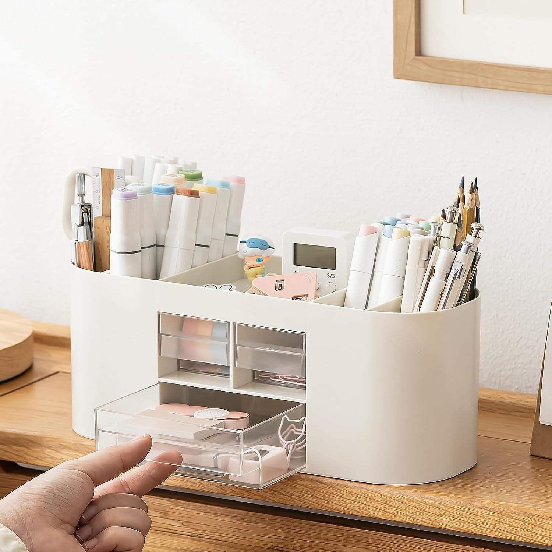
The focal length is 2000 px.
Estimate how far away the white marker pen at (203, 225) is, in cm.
143.8
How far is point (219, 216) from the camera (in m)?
1.453
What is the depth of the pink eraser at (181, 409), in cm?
139.8
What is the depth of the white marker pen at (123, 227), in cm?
139.8
